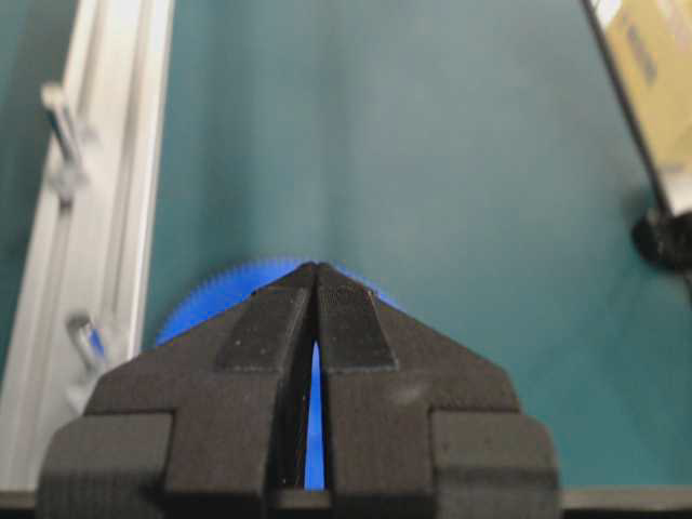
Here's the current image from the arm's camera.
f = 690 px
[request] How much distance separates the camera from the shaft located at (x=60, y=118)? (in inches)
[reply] 13.9 inches.
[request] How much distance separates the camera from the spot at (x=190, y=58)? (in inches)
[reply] 18.4 inches.
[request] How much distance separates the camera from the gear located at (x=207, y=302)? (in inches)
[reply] 13.9 inches.
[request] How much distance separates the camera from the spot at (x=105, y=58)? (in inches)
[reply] 17.4 inches.
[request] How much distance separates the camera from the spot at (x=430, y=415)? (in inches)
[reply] 3.5 inches.
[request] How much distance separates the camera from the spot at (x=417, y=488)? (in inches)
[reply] 3.0 inches.
